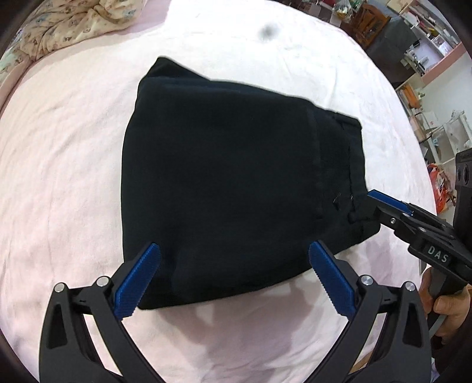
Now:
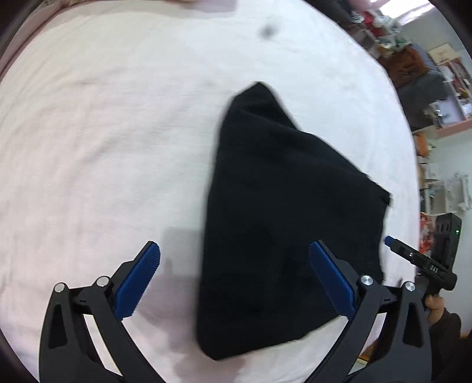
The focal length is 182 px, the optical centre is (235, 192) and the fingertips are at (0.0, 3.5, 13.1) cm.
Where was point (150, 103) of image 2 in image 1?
[95, 105]
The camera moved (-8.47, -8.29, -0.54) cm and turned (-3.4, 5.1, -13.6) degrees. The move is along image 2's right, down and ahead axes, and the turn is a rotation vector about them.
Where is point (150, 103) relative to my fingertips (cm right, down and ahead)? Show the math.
Same point in image 1: (95, 105)
Lens distortion: too large to triangulate
Depth by eye ≈ 15.3 cm
Right of the camera ≈ -8.6 cm
Down from the camera ≈ -9.0 cm
Offset = (right, down, depth) - fingertips = (-8.6, -9.0, 15.3) - (0.0, 3.5, 13.1) = (-8.6, -12.5, 2.2) cm
Would closing now pinch that exact spot? no
